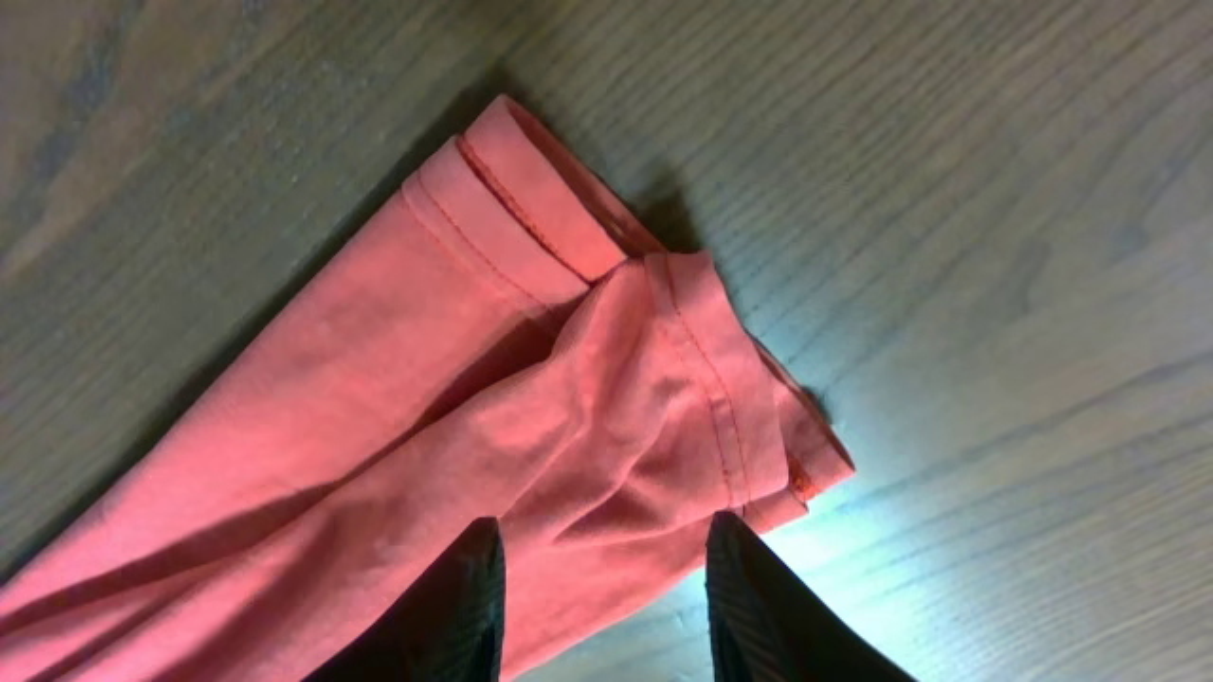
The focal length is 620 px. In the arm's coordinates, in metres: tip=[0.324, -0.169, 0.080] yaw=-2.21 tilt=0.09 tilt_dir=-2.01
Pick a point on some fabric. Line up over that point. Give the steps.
Fabric: at (512, 372)
Where the gripper would land: (578, 357)
Error right in the picture ≈ -0.018 m
Error up in the picture ≈ -0.010 m
Picture right, in the arm's axes = (cos(yaw), sin(yaw)) = (cos(-2.21), sin(-2.21)) = (-0.597, -0.803)
Picture up, in the arm's axes = (-sin(yaw), cos(yaw)) = (0.803, -0.597)
Move = error right · picture right + error up · picture up = -0.018 · (-0.597, -0.803) + (-0.010) · (0.803, -0.597) = (0.003, 0.020) m
Target = tip + move = (0.324, -0.169) + (0.003, 0.020) = (0.327, -0.149) m
Length of the move = √(0.003² + 0.020²) = 0.02022 m
Lined up before moving (within 0.02 m)? 0.02022 ≥ 0.02, so no
